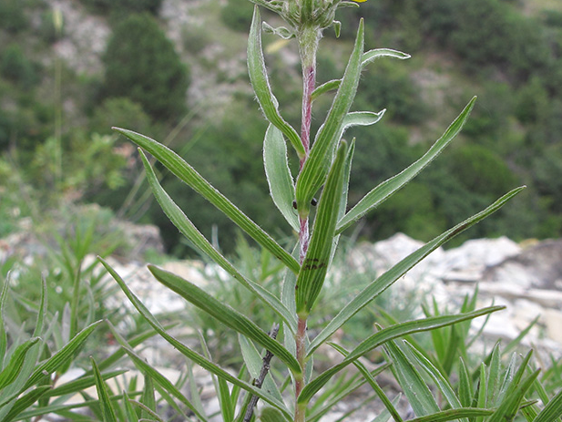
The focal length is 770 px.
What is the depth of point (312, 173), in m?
0.151
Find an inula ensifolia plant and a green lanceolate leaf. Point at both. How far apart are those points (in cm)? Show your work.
Inula ensifolia plant: pixel (313, 343), depth ≈ 15.5 cm
Green lanceolate leaf: pixel (400, 272), depth ≈ 14.8 cm
Offset across the image ≈ 2.2 cm
Depth offset = 15.5 - 14.8 = 0.7 cm
Distance = √(offset across the image² + depth offset²) = √(2.2² + 0.7²) = 2.3 cm
